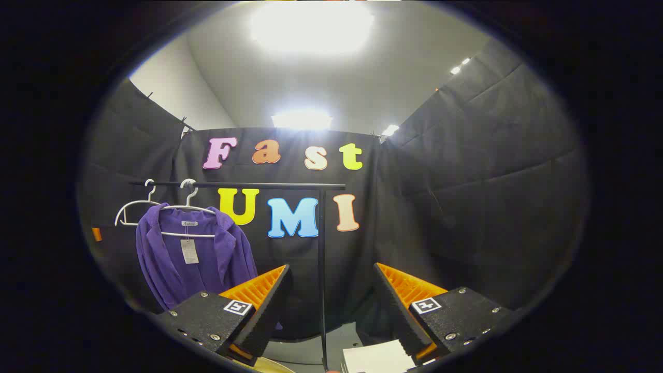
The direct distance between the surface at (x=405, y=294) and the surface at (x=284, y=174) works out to 1.229 m.
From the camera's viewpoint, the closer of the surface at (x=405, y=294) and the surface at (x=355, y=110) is the surface at (x=405, y=294).
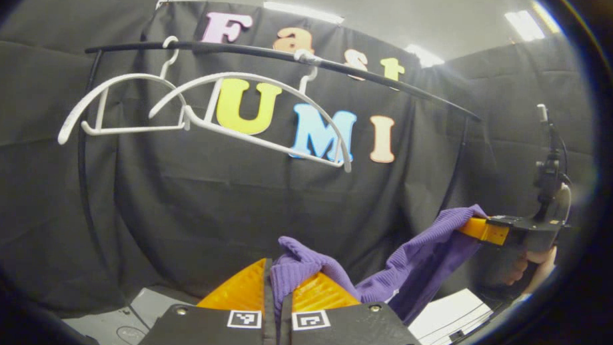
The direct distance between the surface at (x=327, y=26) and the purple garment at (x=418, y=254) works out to 1.446 m.
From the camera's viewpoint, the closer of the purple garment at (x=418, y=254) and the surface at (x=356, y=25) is the purple garment at (x=418, y=254).
